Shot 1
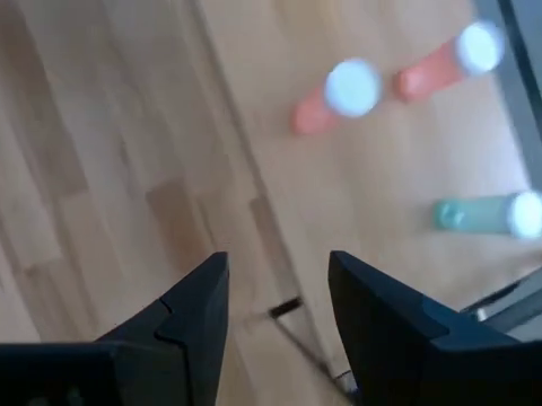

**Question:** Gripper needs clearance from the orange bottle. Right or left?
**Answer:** left

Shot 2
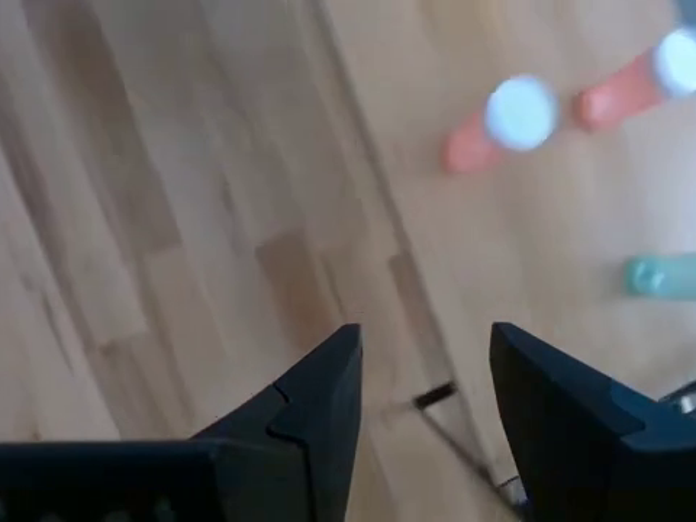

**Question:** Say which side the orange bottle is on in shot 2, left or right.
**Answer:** right

